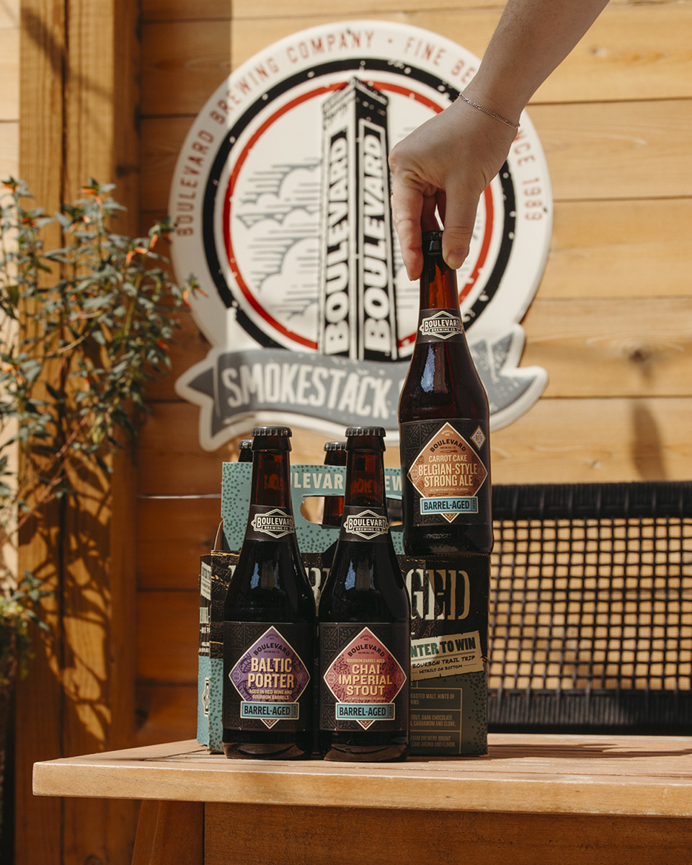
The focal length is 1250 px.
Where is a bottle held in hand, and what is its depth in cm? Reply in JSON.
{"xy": [442, 425], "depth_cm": 90.0}
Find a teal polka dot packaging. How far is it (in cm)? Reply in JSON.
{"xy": [431, 615], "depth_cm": 90.0}
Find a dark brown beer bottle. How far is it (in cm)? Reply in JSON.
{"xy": [365, 621], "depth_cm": 83.3}
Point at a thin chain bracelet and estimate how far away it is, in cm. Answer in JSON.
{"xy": [489, 112], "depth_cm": 90.1}
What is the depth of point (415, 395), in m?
0.97
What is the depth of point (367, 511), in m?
0.88
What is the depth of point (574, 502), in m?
1.21
